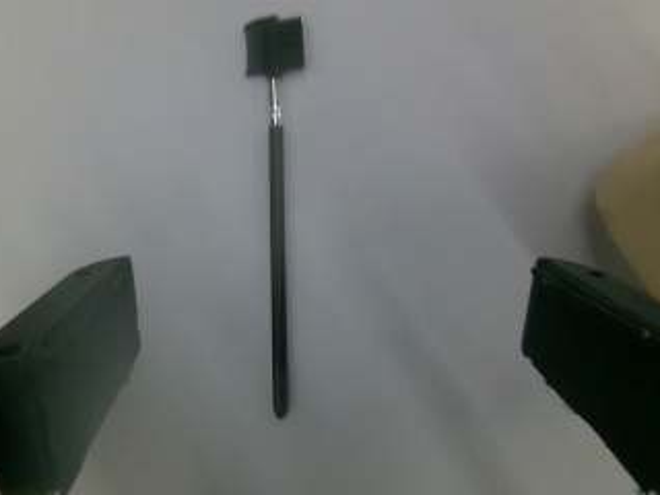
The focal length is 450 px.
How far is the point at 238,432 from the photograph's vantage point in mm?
172

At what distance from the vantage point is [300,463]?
17.1 centimetres

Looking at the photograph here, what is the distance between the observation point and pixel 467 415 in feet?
0.570

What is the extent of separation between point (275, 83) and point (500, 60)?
0.303ft

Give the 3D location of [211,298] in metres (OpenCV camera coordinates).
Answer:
(-0.048, 0.020, 0.177)

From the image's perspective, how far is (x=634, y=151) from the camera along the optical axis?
164 mm

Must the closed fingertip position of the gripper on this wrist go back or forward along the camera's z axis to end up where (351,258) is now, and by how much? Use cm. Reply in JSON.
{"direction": "forward", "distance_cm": 6.7}

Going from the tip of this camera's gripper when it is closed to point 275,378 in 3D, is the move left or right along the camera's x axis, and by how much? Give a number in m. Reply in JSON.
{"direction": "left", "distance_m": 0.020}

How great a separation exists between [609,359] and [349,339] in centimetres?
10.6

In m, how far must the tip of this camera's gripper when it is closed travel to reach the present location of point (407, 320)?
0.075

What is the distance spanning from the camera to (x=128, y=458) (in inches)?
6.68

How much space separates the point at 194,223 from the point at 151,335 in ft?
0.159

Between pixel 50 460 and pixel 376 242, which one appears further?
pixel 376 242

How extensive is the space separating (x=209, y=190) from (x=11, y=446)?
13.4 centimetres

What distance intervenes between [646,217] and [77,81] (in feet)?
0.734

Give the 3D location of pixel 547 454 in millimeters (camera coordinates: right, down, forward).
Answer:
(80, 77, 173)

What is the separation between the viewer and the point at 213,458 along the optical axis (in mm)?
170

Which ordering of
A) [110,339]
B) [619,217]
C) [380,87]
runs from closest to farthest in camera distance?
[110,339] → [619,217] → [380,87]

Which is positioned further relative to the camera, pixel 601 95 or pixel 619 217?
pixel 601 95

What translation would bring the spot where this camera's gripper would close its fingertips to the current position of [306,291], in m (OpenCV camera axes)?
(-0.008, 0.011, 0.065)

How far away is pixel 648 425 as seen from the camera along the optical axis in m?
0.072

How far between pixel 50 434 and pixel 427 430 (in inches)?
5.61

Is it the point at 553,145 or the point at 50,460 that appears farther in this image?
the point at 553,145

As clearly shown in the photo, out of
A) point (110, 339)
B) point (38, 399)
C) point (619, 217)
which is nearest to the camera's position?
point (38, 399)

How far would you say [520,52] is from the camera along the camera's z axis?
18.9 cm

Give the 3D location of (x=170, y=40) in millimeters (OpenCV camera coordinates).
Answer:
(-69, -90, 188)

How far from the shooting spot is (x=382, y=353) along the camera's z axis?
6.92 inches
